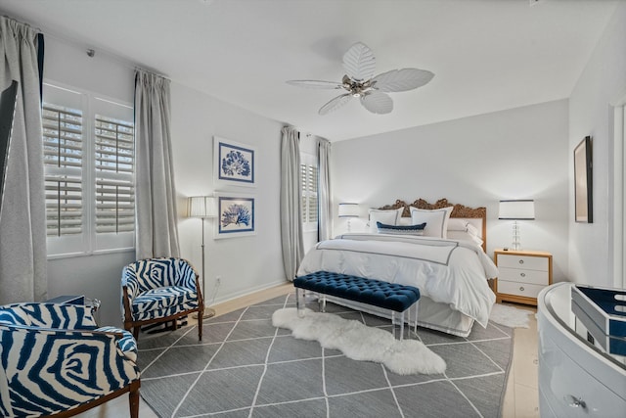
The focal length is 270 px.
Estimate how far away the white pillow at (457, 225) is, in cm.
440.2
